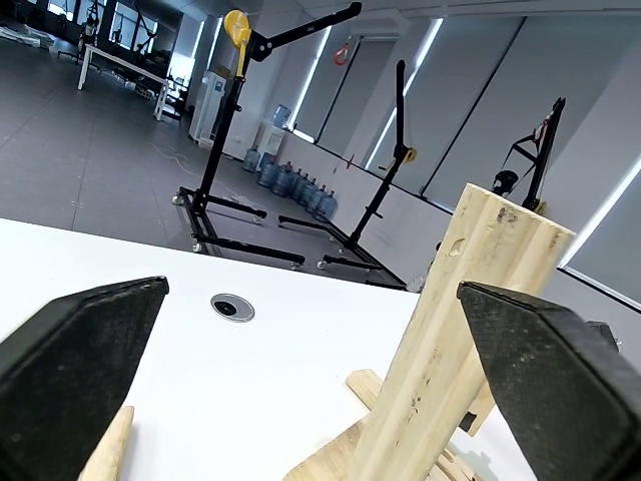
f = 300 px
> Is point [306, 364] less than 21 centimetres out from the lens?
no
> closer to camera: point [238, 337] or point [160, 416]?
point [160, 416]
> Is point [235, 457] nearer than 30 centimetres to the camera or not?
yes
> need distance point [91, 413] to point [223, 377]
No need to be exact. Write numbers in words.
twenty-four centimetres
